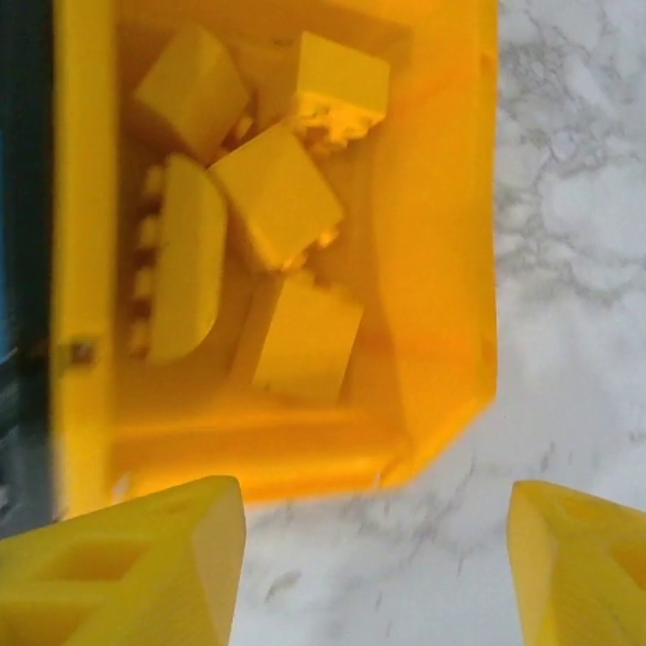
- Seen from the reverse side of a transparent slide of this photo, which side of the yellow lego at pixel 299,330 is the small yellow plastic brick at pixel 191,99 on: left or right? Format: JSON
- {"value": "right"}
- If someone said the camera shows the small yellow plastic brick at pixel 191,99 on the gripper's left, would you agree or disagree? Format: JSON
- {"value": "agree"}
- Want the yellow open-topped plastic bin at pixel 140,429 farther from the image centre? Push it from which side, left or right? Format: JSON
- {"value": "right"}
